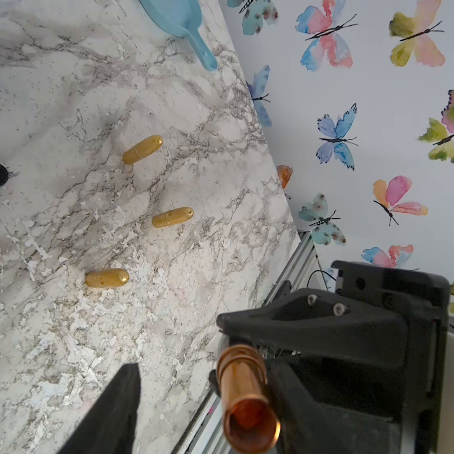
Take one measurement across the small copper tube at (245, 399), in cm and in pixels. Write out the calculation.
Real size ≈ 1.5 cm
Edges: (222, 405), (266, 394)
Size in the image = √((266 − 222)² + (405 − 394)²) = 45 px
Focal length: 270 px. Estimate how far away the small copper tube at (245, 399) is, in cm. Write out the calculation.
Distance = focal length × real size / size in the image = 270 × 1.5 / 45 = 9.0 cm
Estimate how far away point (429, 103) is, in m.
0.55
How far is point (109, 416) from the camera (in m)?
0.07
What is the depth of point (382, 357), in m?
0.12
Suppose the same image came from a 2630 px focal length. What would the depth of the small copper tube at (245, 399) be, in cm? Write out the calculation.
Distance = focal length × real size / size in the image = 2630 × 1.5 / 45 = 87.7 cm
